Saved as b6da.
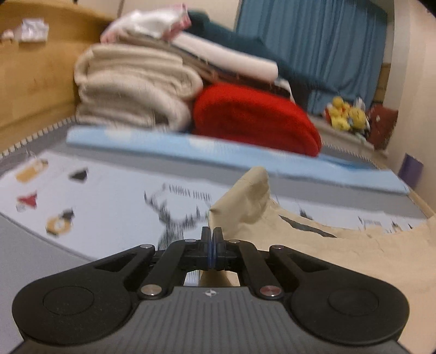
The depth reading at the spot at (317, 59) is 156.6 centimetres.
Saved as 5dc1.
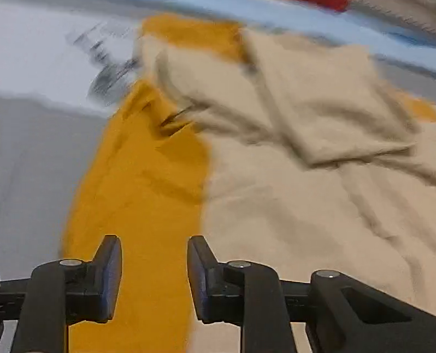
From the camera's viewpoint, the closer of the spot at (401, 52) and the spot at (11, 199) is the spot at (11, 199).
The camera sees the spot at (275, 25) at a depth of 87.1 centimetres.
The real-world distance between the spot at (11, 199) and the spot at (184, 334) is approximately 18.6 centimetres.
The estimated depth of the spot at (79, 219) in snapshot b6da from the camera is 34.7 centimetres.
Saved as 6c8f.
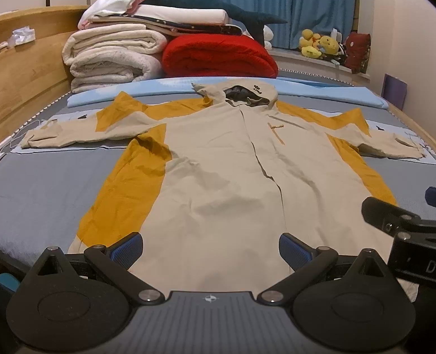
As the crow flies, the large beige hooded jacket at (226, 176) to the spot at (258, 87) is 48.1 centimetres.
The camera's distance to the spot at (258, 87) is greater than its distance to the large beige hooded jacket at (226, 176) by 33.4 centimetres.
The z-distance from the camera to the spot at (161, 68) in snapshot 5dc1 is 50.2 centimetres.
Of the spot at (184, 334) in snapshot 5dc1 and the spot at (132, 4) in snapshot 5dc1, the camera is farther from the spot at (132, 4) in snapshot 5dc1.
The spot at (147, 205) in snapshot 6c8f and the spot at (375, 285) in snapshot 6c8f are 32.6 centimetres apart.
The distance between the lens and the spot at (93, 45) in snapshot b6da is 78.1 centimetres.
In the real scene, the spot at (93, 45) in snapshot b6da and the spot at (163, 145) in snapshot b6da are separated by 78.7 centimetres, point to point.
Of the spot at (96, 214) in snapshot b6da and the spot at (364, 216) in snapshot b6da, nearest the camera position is the spot at (96, 214) in snapshot b6da.
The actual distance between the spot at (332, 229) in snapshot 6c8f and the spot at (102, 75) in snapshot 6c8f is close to 119.1 centimetres.
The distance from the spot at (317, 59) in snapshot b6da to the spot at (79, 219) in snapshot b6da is 223.4 centimetres.
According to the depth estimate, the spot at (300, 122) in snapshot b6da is 76.2 centimetres from the camera.
